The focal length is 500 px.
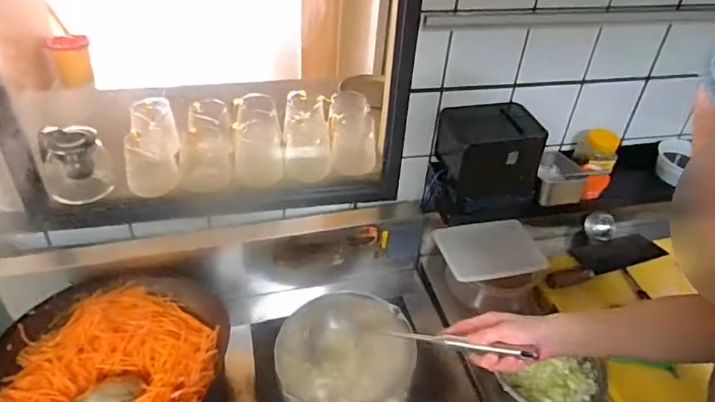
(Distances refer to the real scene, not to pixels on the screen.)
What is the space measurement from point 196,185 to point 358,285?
386mm

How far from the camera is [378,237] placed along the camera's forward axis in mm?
988

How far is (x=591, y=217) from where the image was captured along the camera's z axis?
1.137m

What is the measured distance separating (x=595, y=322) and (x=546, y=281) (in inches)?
12.19

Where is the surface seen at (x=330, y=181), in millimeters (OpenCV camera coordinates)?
(-56, -44, 1051)

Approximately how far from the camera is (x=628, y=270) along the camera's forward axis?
41.45 inches

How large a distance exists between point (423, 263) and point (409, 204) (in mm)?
131

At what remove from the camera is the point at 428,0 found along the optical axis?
2.631 feet

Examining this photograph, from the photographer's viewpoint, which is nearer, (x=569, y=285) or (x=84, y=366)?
(x=84, y=366)

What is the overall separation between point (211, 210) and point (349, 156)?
1.007ft

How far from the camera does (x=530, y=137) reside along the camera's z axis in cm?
86.9

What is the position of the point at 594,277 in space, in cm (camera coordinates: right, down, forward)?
(45.6, 14.4, 99.5)

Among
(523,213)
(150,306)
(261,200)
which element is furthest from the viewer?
(261,200)

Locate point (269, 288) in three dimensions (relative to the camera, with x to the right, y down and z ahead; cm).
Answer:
(-17.6, 17.0, 102.0)

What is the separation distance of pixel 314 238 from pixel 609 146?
0.604m

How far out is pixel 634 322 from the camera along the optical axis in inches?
25.98

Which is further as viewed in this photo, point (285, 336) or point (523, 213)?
point (523, 213)

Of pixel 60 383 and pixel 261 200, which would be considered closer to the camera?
pixel 60 383

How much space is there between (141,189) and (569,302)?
86.6cm

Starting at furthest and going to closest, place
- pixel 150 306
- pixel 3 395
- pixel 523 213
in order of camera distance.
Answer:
1. pixel 523 213
2. pixel 150 306
3. pixel 3 395

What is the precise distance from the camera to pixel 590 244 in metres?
1.121

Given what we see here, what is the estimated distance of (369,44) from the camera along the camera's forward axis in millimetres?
1901

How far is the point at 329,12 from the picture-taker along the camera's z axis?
2.030 m
